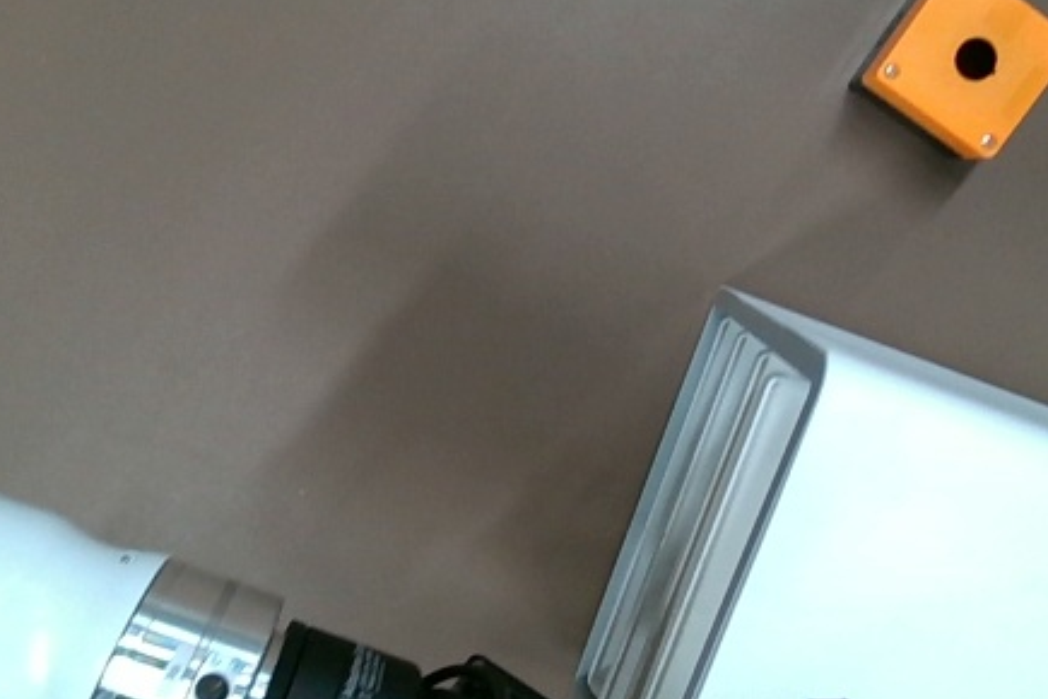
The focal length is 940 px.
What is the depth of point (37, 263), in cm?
58.0
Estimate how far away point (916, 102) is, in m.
0.485
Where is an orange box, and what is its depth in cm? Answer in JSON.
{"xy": [969, 56], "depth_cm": 48.4}
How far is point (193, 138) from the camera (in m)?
0.560
